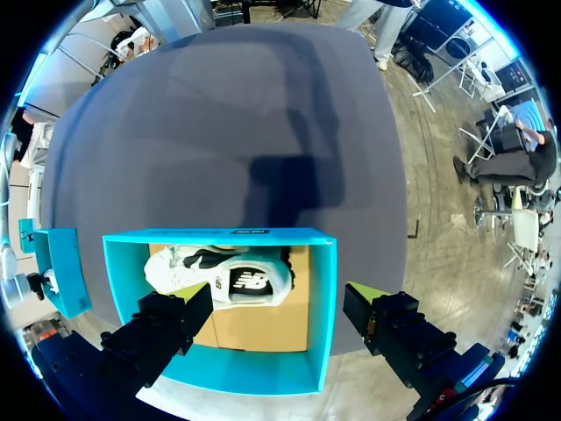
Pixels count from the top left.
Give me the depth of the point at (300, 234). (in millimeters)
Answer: about 246 millimeters
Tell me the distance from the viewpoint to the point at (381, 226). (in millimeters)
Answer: about 356 millimeters
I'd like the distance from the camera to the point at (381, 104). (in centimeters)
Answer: about 35.5 centimeters
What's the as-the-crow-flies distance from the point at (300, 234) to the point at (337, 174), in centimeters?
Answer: about 17.5 centimeters
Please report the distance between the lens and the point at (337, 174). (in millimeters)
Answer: about 353 millimeters
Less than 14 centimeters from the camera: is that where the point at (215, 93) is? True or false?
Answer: false
